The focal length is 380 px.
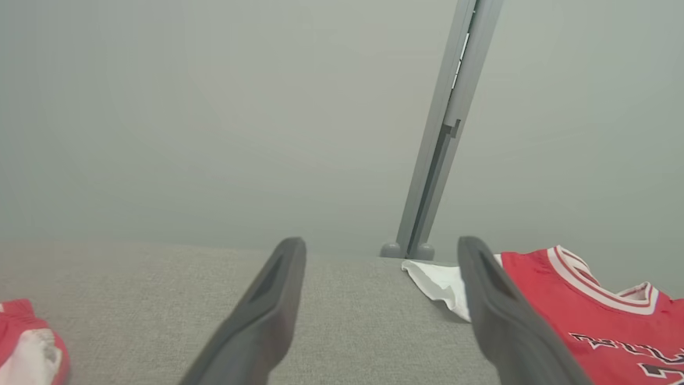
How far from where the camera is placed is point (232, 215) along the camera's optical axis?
683 mm

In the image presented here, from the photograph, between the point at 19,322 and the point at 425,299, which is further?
the point at 425,299

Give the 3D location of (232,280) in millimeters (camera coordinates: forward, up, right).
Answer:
(358, -80, -97)

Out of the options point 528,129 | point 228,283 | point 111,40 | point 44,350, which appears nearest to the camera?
point 44,350

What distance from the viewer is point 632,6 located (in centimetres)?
59.5

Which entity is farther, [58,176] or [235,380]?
[58,176]

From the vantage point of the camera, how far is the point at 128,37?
1.813 ft

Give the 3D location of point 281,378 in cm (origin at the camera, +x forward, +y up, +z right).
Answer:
(25.6, -12.2, -3.9)

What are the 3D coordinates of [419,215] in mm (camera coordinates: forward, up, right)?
(732, -45, 149)

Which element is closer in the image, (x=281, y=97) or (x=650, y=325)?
(x=650, y=325)

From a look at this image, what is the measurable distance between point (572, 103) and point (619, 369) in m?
0.55

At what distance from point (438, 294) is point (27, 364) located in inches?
11.92

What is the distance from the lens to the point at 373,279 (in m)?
0.40

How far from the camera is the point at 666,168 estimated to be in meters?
0.71

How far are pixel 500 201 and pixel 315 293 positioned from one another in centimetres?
50.6

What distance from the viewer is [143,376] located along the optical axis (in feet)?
0.81

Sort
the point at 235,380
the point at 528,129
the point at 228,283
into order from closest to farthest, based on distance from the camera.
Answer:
1. the point at 235,380
2. the point at 228,283
3. the point at 528,129

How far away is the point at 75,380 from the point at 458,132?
1.977 feet

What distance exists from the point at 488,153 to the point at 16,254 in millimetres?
653

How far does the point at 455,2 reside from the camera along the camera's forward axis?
22.80 inches

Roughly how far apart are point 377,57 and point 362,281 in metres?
0.37

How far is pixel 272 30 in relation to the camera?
56.8cm

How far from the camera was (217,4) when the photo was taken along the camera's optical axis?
1.793 feet
